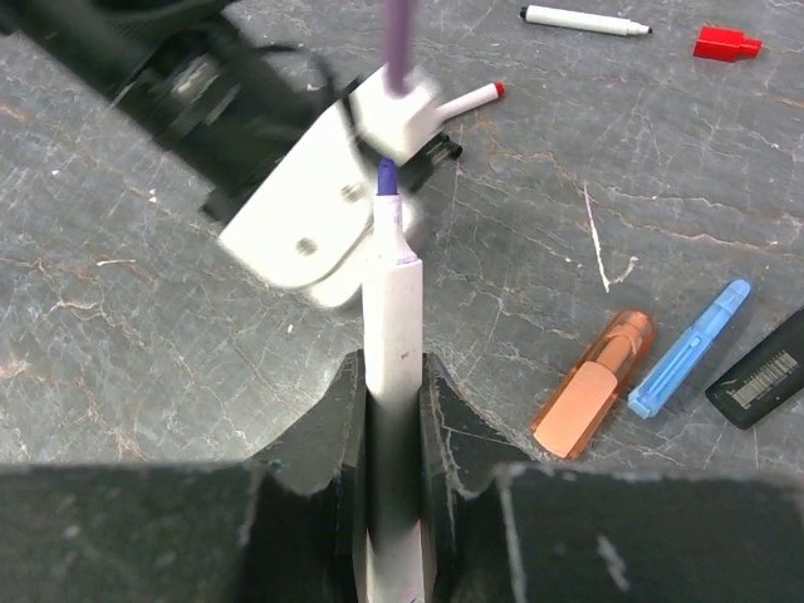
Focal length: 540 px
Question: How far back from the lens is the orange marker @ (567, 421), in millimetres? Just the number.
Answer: 266

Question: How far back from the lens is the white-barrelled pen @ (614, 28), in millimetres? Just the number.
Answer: 342

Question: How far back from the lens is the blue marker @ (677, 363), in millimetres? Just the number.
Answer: 252

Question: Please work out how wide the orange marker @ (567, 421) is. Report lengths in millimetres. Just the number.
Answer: 24

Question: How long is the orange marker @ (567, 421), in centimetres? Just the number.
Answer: 8.5

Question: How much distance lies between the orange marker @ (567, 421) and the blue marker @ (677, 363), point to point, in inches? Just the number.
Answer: 2.3

